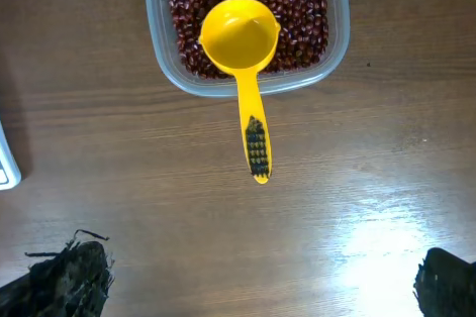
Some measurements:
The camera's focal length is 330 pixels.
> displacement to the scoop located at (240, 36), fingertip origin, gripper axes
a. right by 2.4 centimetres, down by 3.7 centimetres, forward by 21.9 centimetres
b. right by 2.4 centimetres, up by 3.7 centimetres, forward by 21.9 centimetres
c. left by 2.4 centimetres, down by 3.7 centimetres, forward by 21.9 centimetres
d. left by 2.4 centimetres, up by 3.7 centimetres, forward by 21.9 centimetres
d
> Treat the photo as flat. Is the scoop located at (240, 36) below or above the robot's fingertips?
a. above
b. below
a
